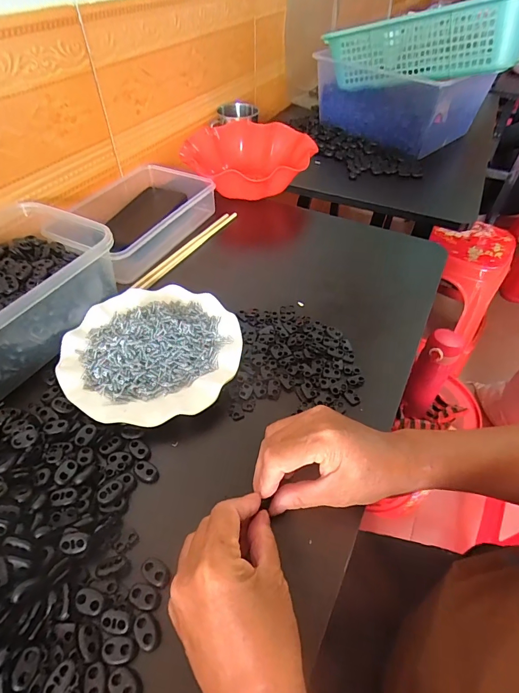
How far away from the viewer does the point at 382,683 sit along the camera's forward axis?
1.154ft

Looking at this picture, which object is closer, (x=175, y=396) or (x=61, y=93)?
(x=175, y=396)

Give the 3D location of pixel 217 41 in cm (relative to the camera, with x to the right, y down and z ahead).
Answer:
(-8.1, -59.1, 73.8)

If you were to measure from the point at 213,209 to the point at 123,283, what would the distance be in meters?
0.210

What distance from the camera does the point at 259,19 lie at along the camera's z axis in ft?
2.831

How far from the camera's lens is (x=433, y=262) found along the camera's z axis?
0.537 metres

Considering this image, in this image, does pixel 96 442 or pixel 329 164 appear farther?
pixel 329 164

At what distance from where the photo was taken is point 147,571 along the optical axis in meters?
0.277

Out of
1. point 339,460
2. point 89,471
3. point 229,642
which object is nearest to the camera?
point 229,642

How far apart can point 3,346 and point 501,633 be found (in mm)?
483

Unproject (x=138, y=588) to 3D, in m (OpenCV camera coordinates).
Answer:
(-0.086, 0.171, 0.269)

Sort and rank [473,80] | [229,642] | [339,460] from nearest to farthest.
[229,642]
[339,460]
[473,80]

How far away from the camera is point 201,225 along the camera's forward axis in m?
0.612

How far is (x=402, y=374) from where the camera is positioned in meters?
0.400

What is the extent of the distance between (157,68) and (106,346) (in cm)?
50.1

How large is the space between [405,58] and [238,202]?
398 millimetres

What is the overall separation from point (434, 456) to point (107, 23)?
66.0 centimetres

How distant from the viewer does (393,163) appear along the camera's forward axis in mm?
744

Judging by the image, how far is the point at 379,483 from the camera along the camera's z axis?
11.17 inches

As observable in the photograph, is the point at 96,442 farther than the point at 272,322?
No

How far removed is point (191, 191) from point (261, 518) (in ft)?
1.836

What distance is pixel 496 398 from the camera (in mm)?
1178

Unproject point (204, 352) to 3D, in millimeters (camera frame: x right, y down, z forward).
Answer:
(-58, 6, 404)
